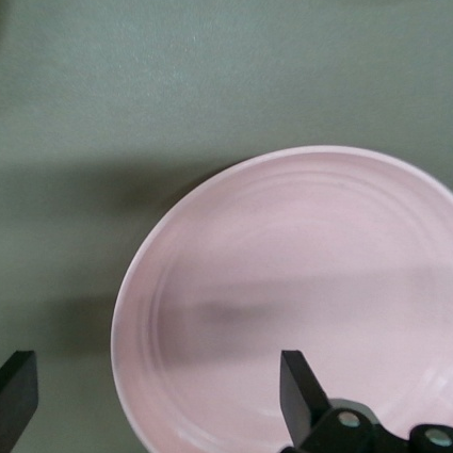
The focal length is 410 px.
Would the gripper still be short of the pink plate seen at (333, 253) after advancing 0.1 metres in the direction it points?

No.

From the wrist camera view, is the pink plate seen at (333, 253) on the gripper's left side?

No.

